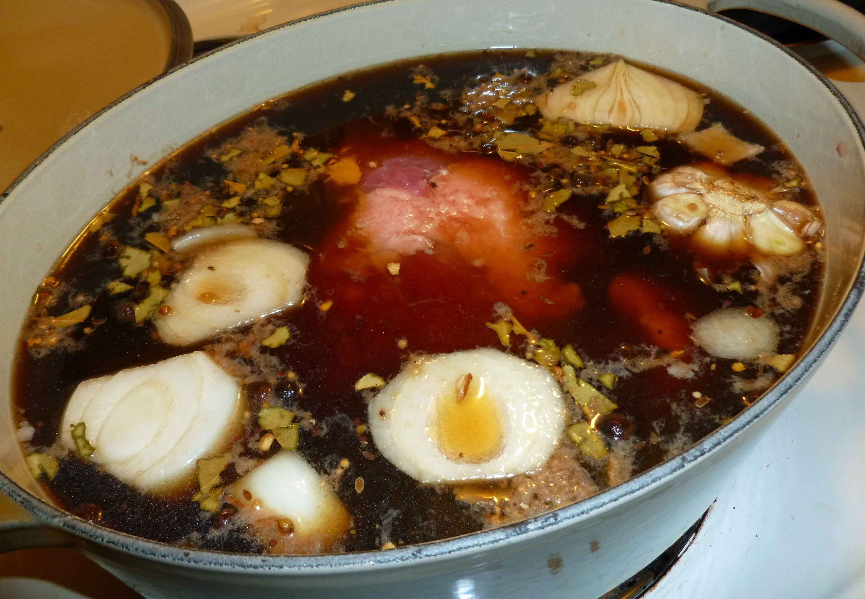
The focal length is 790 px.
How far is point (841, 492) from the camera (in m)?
0.279
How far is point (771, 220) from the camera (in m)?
0.312
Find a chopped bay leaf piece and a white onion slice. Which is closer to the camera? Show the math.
Chopped bay leaf piece: pixel (518, 144), depth: about 36.4 cm
White onion slice: pixel (504, 409), depth: about 27.4 cm
Compare the depths: 27.4 < 36.4
Answer: white onion slice
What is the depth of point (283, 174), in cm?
36.3
